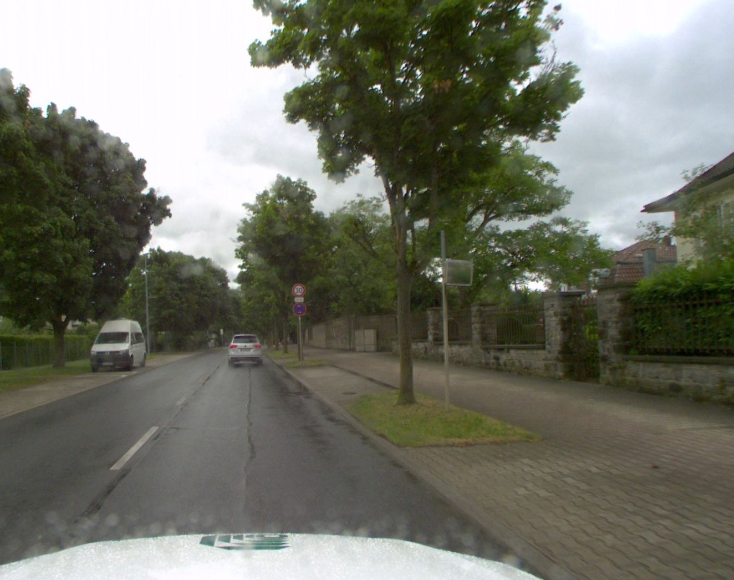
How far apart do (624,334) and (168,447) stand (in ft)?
29.8

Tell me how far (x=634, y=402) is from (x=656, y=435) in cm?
259

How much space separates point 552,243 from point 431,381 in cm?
1483

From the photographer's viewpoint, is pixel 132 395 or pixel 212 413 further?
pixel 132 395

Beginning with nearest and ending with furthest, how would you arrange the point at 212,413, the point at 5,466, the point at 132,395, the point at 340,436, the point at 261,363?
the point at 5,466 → the point at 340,436 → the point at 212,413 → the point at 132,395 → the point at 261,363

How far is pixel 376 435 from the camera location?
796 cm

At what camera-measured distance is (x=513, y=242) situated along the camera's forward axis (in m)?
26.0

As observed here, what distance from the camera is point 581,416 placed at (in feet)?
29.2

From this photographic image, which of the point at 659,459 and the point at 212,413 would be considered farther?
the point at 212,413

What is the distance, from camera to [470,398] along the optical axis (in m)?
11.1

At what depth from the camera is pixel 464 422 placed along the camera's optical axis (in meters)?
8.24

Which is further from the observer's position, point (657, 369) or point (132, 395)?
point (132, 395)

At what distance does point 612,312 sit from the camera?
40.0ft

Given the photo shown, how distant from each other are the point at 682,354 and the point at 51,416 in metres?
11.4

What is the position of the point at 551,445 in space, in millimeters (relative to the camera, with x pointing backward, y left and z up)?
(-7016, -2076, -1848)

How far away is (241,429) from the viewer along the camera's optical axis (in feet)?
27.3

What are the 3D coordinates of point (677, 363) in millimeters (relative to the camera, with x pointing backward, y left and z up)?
(-10621, -5017, -1280)

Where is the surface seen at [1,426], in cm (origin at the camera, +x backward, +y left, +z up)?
(-816, 644, -235)

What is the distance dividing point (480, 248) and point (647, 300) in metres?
13.0

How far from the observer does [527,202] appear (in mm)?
29138

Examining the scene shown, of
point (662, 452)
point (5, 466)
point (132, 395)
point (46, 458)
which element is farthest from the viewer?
point (132, 395)

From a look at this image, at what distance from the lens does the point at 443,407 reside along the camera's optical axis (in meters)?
9.44

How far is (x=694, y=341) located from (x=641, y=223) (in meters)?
2.34
